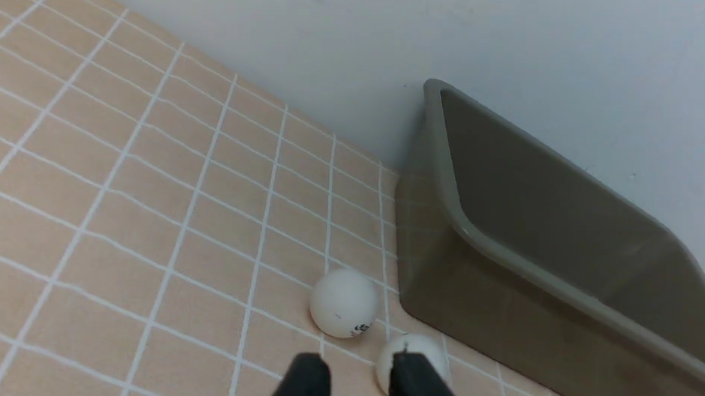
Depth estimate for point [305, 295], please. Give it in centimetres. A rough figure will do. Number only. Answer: 41
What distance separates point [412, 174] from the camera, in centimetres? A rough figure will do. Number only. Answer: 52
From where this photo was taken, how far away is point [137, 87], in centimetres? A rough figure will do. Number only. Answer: 47
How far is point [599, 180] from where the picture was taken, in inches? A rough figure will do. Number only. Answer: 25
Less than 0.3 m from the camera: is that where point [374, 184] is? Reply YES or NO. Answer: NO
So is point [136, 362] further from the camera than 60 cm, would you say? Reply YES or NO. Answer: NO
